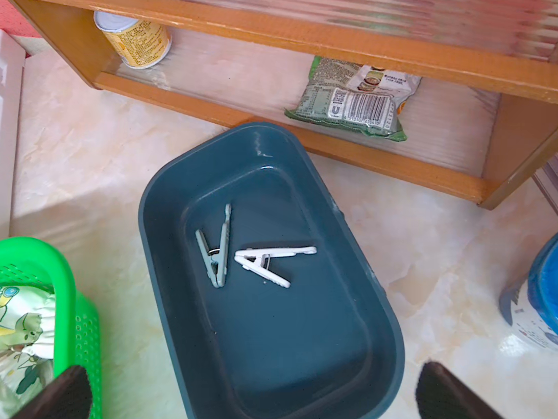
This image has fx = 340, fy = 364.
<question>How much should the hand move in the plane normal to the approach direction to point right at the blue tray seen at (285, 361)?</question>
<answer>0.031 m right, 0.177 m down</answer>
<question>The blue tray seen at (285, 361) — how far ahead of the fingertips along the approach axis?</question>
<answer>0.148 m</answer>
